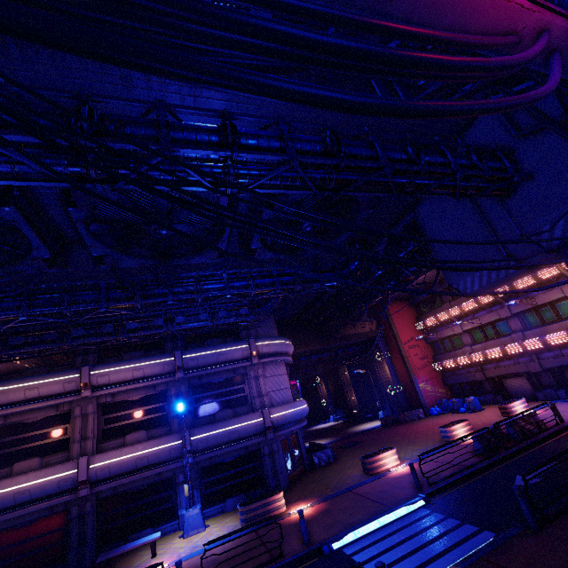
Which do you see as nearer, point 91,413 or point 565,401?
point 91,413

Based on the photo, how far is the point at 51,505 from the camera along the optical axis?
13695 millimetres

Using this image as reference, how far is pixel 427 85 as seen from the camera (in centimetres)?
833

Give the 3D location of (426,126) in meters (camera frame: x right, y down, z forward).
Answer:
(5.16, -5.70, 10.28)

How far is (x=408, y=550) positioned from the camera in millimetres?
8922

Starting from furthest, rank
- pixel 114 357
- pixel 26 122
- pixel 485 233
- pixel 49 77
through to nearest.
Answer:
pixel 114 357
pixel 485 233
pixel 49 77
pixel 26 122

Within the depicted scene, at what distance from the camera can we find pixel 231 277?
14.1 meters

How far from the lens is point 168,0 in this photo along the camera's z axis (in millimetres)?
1283

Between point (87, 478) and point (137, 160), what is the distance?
59.1 feet

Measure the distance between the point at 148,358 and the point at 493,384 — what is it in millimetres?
29715

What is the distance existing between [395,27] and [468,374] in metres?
33.6

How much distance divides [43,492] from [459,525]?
59.1ft

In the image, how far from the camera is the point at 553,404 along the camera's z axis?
662 inches

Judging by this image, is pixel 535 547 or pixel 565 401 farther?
pixel 565 401

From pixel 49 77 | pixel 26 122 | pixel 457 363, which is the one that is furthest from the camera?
pixel 457 363

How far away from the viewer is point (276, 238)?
7.25 ft

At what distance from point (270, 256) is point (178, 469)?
13115mm

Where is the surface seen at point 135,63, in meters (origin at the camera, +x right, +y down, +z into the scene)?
(-0.67, -1.00, 1.28)

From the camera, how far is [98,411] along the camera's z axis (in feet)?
53.9

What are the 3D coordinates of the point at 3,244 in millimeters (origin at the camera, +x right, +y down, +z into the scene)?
(-9682, -1366, 9820)

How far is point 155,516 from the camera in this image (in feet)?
50.3

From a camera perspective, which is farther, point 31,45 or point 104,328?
point 104,328

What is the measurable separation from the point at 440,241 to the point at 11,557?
72.3 ft
